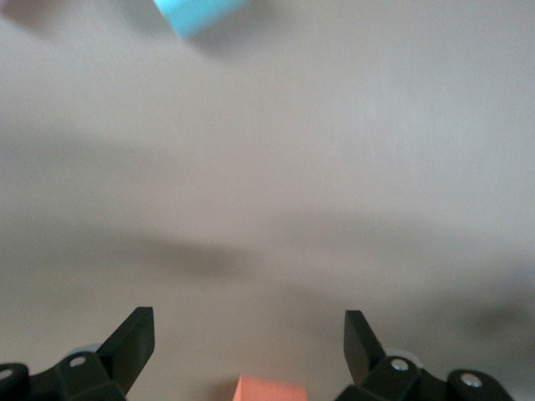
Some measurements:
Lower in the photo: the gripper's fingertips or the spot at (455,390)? the spot at (455,390)
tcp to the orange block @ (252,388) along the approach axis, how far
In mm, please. 106
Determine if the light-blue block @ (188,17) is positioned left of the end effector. yes
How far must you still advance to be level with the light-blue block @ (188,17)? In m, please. 0.045
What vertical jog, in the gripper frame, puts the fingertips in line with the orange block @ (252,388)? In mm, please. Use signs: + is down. 108
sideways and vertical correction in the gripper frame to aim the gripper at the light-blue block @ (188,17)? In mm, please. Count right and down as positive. [-39, -172]
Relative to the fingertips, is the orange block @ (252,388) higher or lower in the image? lower
